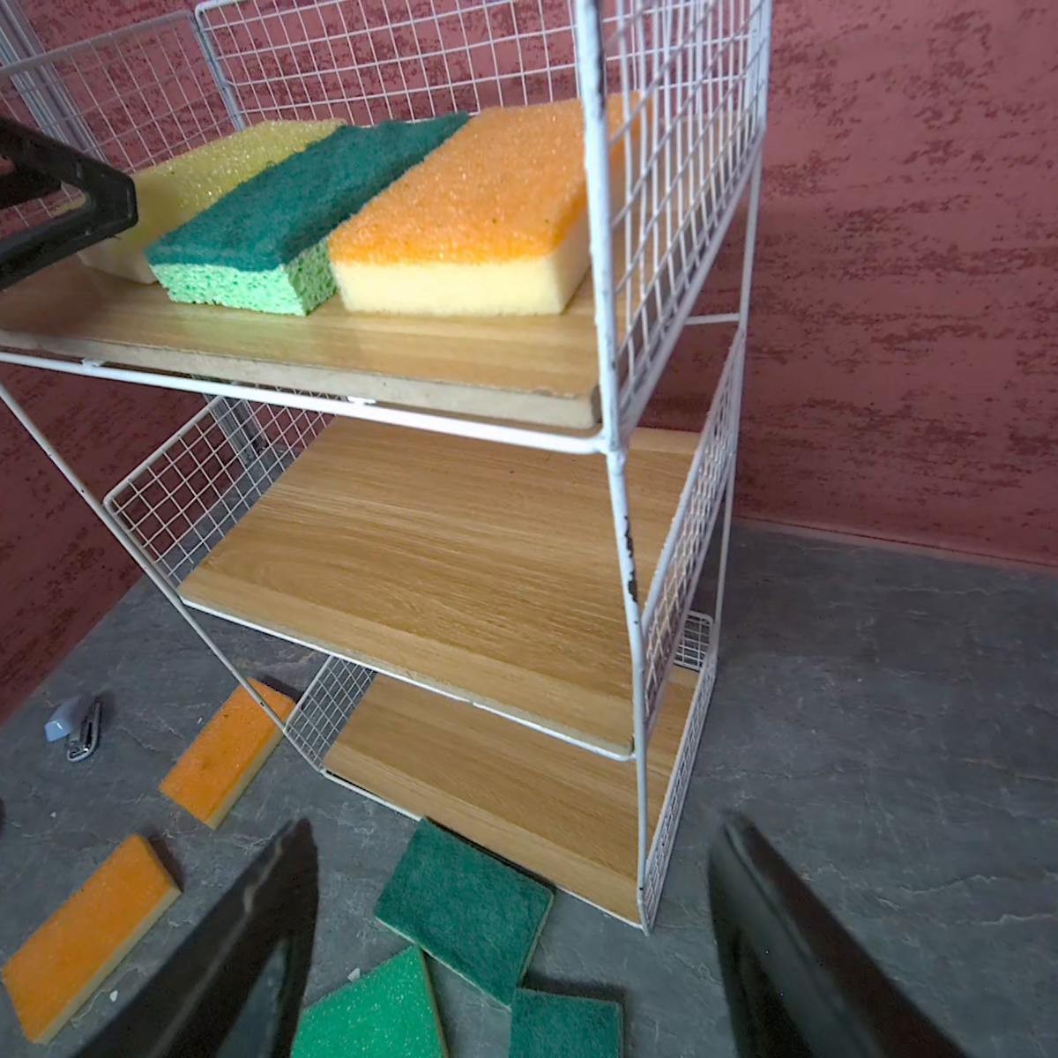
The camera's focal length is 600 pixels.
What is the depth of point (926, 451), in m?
0.516
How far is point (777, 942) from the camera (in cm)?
7.1
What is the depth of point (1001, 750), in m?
0.439
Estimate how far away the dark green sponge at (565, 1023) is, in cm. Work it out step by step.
Actual size ≈ 6.8 cm
Edge pixels: (511, 1023), (621, 1023)
Size in pixels = 621 - 511 = 110 px
Depth = focal length · actual size / size in pixels = 600 · 6.8 / 110 = 37.1 cm
